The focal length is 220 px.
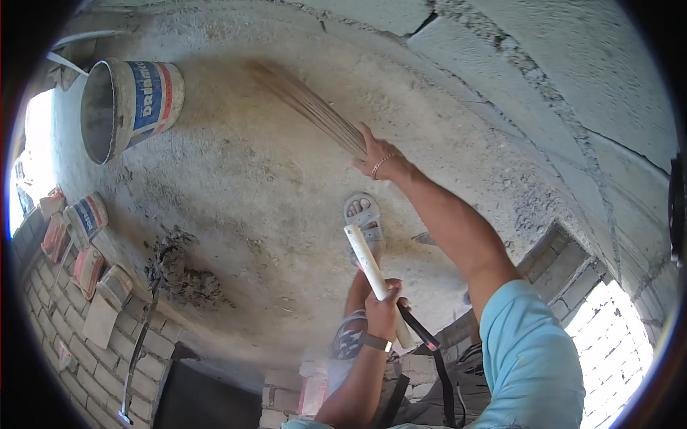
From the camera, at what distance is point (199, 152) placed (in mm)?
629

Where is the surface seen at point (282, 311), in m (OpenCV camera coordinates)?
(-0.353, 0.546, 1.042)

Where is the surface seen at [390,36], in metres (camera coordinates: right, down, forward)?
(0.082, -0.338, 0.327)

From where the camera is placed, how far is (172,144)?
0.60 metres

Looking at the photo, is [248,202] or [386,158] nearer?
[386,158]

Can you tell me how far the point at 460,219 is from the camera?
0.29 m

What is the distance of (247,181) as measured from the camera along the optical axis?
0.69 meters

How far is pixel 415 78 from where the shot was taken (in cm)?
50.8

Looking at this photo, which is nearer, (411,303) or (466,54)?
(466,54)

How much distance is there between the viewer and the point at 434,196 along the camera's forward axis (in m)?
0.33

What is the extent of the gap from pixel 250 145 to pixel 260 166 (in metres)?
0.08

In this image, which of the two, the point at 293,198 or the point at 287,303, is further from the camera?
the point at 287,303

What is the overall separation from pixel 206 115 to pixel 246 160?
22.1 centimetres

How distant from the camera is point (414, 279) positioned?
0.91 metres

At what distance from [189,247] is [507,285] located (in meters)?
1.14

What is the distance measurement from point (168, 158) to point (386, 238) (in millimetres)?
903

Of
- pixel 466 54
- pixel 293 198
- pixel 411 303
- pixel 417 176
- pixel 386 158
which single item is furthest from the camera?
pixel 411 303

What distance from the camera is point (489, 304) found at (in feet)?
0.63

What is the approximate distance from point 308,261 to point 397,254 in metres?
0.35

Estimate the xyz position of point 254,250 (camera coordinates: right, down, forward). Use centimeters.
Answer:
(-38.4, 17.2, 83.5)

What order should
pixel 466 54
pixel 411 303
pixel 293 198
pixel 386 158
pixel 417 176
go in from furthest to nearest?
pixel 411 303
pixel 293 198
pixel 386 158
pixel 417 176
pixel 466 54

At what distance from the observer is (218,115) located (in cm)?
57.2

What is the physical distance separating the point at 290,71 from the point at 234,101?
0.20m
